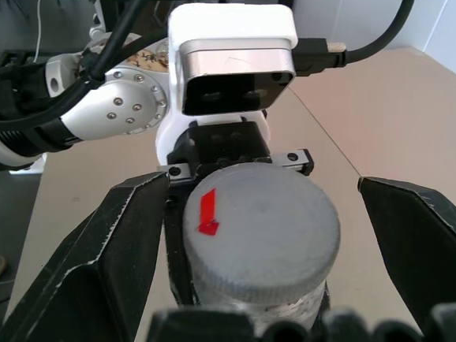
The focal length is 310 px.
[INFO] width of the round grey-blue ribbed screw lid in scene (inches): 1.8
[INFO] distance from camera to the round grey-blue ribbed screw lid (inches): 3.5
